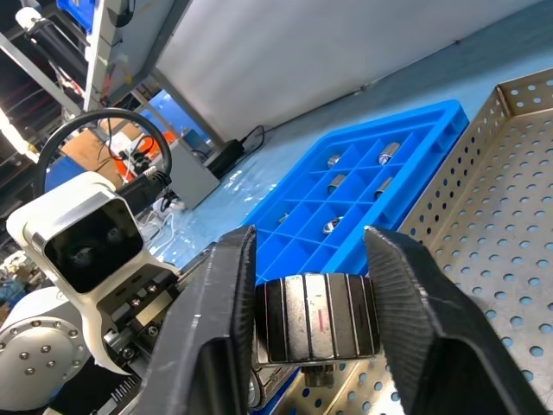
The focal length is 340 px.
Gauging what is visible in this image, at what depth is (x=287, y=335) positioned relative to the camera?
3.54 inches

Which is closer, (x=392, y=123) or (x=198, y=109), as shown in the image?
(x=392, y=123)

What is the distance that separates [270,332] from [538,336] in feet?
0.591

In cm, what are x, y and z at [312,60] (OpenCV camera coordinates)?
(9.6, -35.4, 81.4)

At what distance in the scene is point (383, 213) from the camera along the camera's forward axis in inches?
10.89

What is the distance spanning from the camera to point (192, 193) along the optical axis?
3.268 ft

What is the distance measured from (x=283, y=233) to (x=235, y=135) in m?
0.938

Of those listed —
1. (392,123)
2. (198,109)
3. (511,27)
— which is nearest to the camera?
(392,123)

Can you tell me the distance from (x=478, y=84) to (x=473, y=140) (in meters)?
0.174

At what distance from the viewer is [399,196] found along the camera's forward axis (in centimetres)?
28.6

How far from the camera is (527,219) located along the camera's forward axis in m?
0.249

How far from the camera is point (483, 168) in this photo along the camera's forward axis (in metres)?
0.320

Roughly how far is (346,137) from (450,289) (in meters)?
0.449

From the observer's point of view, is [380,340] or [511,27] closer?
[380,340]

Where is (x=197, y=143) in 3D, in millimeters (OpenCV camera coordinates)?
(-301, -261, 1365)

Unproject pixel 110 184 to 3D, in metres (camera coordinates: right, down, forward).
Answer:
(-0.080, -0.012, 0.166)

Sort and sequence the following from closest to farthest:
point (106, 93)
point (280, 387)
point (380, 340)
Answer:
point (380, 340)
point (280, 387)
point (106, 93)

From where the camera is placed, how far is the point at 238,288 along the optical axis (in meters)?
0.072

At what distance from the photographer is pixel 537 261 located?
0.221m

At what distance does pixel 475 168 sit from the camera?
322 millimetres

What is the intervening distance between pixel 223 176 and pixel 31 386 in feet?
2.904

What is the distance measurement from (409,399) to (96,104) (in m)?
1.132

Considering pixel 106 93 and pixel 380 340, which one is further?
pixel 106 93
